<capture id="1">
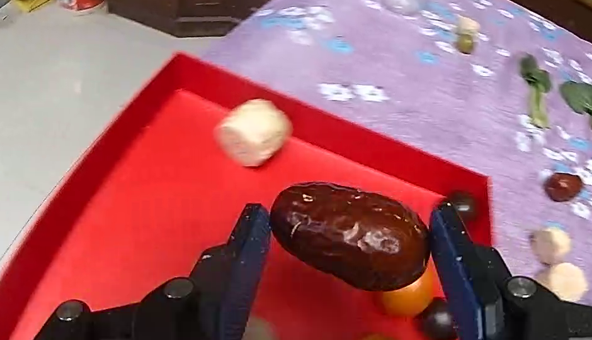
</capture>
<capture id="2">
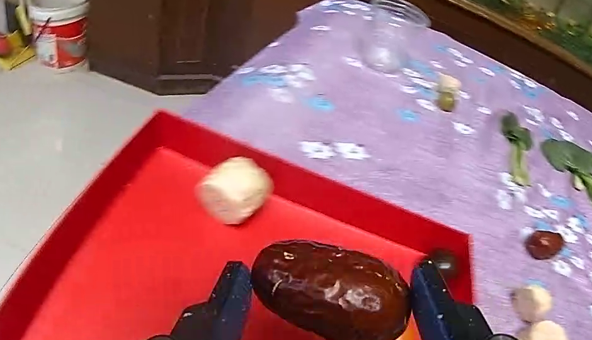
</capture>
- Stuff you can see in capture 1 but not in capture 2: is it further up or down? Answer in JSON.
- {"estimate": "down"}
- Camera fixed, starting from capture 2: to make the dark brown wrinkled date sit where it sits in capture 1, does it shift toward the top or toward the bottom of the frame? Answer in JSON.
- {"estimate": "toward the top"}
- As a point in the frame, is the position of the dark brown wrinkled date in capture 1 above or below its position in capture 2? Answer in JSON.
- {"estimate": "above"}
